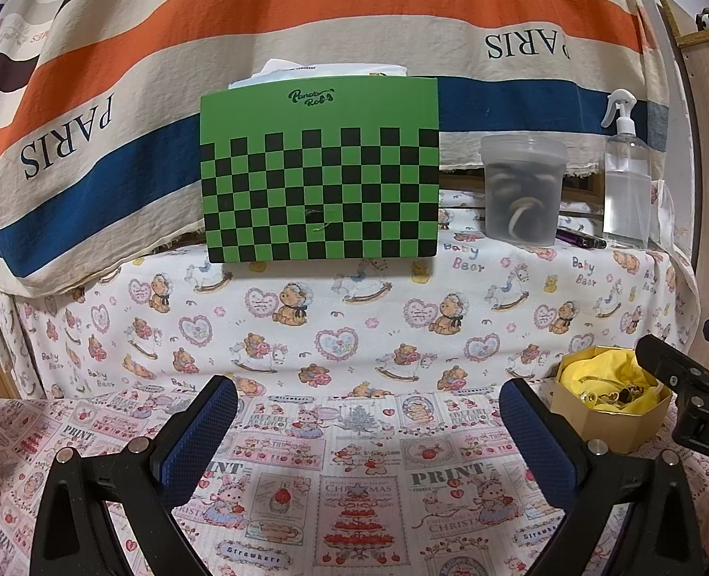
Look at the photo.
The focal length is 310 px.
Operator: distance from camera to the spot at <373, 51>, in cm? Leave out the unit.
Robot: 25.8
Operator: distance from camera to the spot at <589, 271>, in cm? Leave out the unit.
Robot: 24.0
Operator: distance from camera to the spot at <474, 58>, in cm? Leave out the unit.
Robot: 26.7
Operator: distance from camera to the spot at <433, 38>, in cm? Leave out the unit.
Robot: 24.8
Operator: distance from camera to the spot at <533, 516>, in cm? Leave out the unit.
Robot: 13.5
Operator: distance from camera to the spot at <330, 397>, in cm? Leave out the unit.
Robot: 28.1
